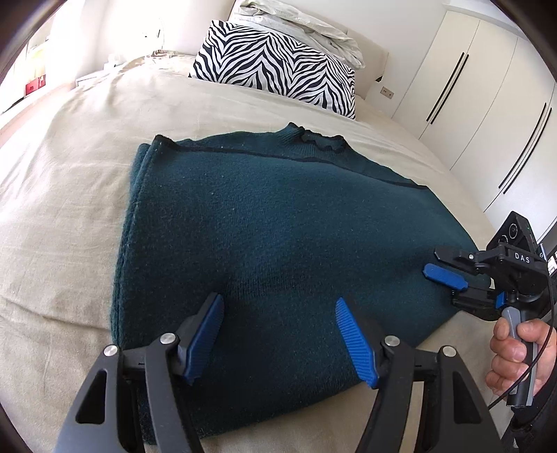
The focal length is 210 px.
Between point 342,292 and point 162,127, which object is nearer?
point 342,292

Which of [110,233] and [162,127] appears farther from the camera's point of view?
[162,127]

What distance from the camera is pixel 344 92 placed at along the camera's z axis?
1.987 feet

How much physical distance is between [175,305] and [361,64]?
3.551ft

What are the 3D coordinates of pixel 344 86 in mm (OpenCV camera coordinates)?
(242, -563, 603)

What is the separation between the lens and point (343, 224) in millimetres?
181

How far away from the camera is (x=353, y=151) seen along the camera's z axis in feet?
1.067

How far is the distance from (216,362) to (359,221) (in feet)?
0.550

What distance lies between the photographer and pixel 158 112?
25.1 centimetres

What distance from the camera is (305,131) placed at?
291mm

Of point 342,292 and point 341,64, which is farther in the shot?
point 341,64

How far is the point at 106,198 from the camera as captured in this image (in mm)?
129

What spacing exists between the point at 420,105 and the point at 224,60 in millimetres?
2108

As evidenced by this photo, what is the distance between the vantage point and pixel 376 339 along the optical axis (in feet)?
0.245

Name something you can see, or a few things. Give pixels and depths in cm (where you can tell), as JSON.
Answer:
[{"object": "dark teal sweater", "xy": [279, 216], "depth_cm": 16.4}, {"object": "black-and-white zebra-striped pillow", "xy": [279, 66], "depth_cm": 51.6}, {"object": "beige bed sheet", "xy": [70, 209]}]

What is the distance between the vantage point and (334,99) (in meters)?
0.598

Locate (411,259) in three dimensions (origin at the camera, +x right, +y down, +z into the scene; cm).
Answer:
(13.4, 1.9, 18.5)

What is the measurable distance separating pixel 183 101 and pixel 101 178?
0.262 meters
